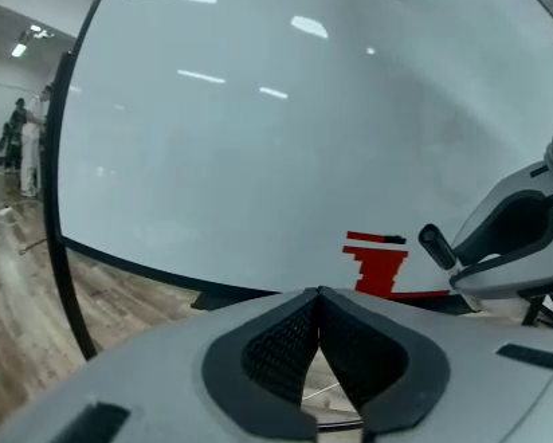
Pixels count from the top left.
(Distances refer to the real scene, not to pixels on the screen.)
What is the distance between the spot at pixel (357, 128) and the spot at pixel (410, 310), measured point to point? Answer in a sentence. Measured in 3D, the distance from the spot at pixel (357, 128) to the spot at pixel (410, 310) is 8.7 inches.
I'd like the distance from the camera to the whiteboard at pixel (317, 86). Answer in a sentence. Relative to the camera, the whiteboard at pixel (317, 86) sits at a depth of 8.4 inches.
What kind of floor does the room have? A wood-look floor
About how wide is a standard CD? A standard CD is about 12 centimetres across.
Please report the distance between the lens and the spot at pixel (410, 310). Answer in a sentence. Measured from the camera, the spot at pixel (410, 310) is 2.9 inches away.
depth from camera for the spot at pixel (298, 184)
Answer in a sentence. Relative to the camera, the spot at pixel (298, 184) sits at a depth of 9.7 inches.
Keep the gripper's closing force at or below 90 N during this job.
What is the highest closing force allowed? 90 N
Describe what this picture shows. A gripper with closed dark fingers faces a large whiteboard with red shapes near its lower edge, while a second gripper at the right holds a dark cylindrical object and people stand in the background at the left.
